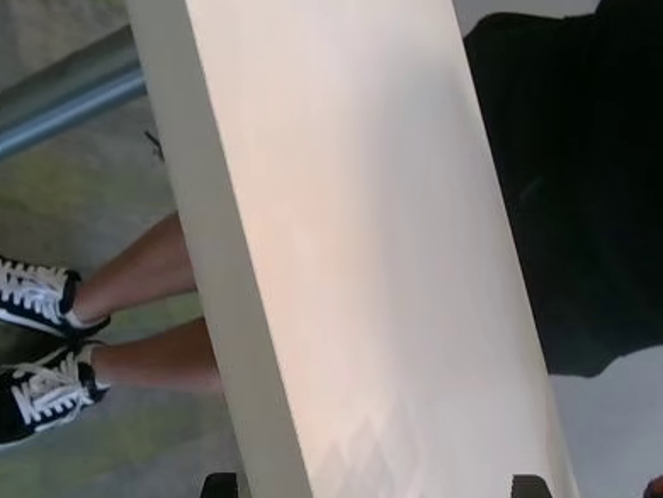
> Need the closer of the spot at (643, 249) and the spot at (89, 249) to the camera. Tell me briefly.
The spot at (643, 249), it seems.
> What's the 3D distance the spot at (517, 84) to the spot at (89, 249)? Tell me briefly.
Roughly 82.1 centimeters.
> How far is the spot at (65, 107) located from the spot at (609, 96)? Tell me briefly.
Around 44.7 centimeters.
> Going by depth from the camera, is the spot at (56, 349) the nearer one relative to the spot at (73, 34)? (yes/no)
Yes
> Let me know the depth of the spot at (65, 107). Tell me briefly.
30.3 centimeters, roughly.
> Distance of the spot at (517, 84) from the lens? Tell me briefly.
64.1 centimeters, roughly.
